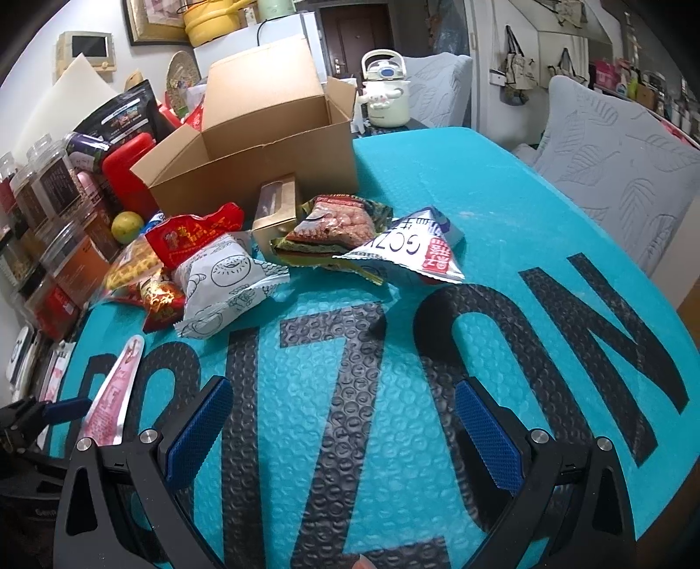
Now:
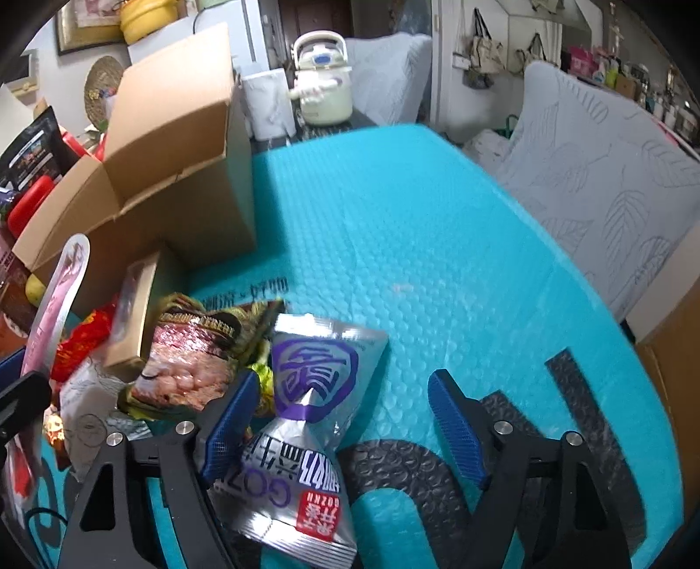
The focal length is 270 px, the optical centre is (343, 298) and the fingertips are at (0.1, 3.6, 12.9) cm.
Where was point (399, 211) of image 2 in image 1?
[460, 177]
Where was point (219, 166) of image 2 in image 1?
[340, 127]
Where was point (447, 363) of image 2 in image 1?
[502, 250]
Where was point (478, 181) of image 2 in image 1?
[515, 163]
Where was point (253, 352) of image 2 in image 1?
[381, 222]
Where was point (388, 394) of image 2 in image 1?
[466, 261]
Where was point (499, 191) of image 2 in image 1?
[529, 170]
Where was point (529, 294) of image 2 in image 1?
[552, 223]
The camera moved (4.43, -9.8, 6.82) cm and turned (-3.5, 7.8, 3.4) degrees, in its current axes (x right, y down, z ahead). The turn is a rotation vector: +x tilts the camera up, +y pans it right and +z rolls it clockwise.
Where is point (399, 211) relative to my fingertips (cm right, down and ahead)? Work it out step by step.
Match in image 1: (460, 177)
Lens distortion: too large to triangulate
Depth by eye ≈ 22.4 cm
Right of the camera ≈ 4.8 cm
Down from the camera ≈ -7.6 cm
Offset = (right, down, depth) - fingertips = (4.8, -7.6, 22.4) - (0.1, 3.6, 12.9) = (4.7, -11.2, 9.5) cm
Between the fingers? no
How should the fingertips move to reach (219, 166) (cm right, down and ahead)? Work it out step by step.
Match in image 1: (340, 127)
Lens distortion: too large to triangulate
Depth by eye ≈ 15.0 cm
Right of the camera ≈ -8.2 cm
Down from the camera ≈ -8.8 cm
Offset = (right, down, depth) - fingertips = (-8.2, -8.8, 15.0) - (0.1, 3.6, 12.9) = (-8.3, -12.4, 2.1) cm
Between the fingers? no
